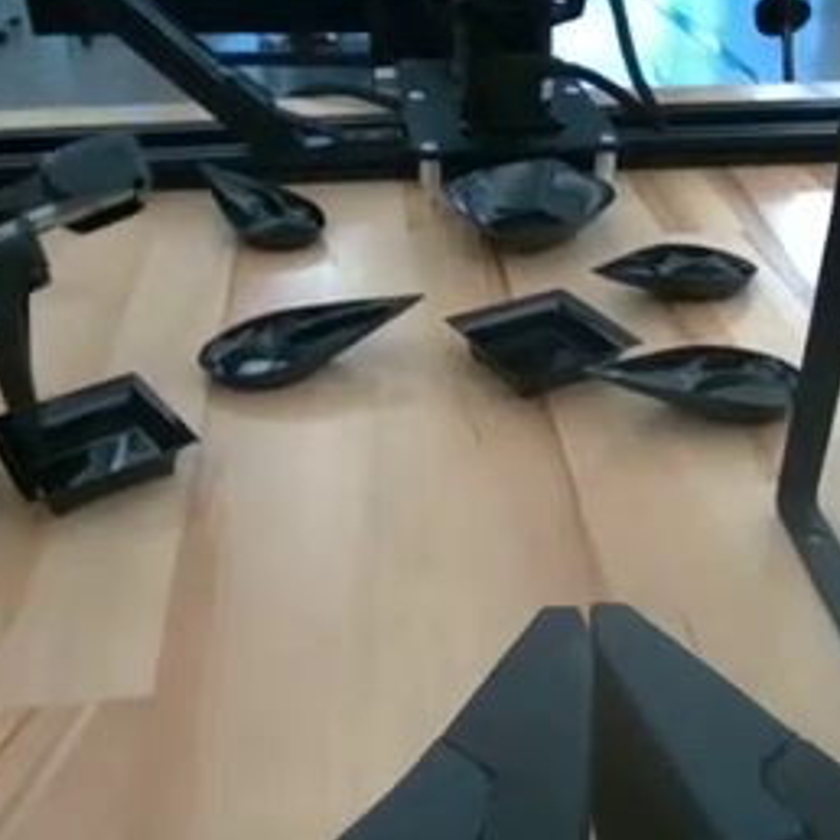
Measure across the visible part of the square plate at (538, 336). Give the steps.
Real span ≈ 6.2 cm
Edges: (479, 358), (615, 324)
Span in pixels = √((615 − 479)² + (358 − 324)²) = 140 px
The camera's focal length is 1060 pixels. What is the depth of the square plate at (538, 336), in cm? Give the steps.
Distance = focal length × real span / span in pixels = 1060 × 6.2 / 140 = 46.9 cm
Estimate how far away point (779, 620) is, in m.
0.327
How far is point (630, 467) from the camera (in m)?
0.394
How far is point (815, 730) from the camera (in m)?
0.290
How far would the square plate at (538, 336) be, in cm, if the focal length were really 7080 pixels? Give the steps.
Distance = focal length × real span / span in pixels = 7080 × 6.2 / 140 = 313.5 cm
